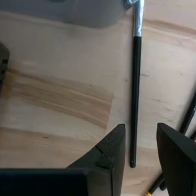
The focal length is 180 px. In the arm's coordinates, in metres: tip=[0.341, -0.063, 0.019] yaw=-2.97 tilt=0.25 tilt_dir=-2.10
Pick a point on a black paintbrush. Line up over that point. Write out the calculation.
Black paintbrush: at (135, 87)
Where the gripper would land: (131, 117)
Error right in the image ≈ 0.003 m
Error up in the image ≈ 0.023 m
Image right, in the arm's axes = (cos(yaw), sin(yaw)) = (cos(-2.97), sin(-2.97)) = (-0.985, -0.171)
Image up, in the arm's axes = (-sin(yaw), cos(yaw)) = (0.171, -0.985)
Move = error right × image right + error up × image up = 0.003 × (-0.985, -0.171) + 0.023 × (0.171, -0.985) = (0.001, -0.023) m
Goal = tip + move = (0.341, -0.063) + (0.001, -0.023) = (0.342, -0.086) m
Distance to move = √(0.001² + (-0.023)²) = 0.023 m
Lined up to begin with (within 0.02 m)? 0.023 ≥ 0.02, so no
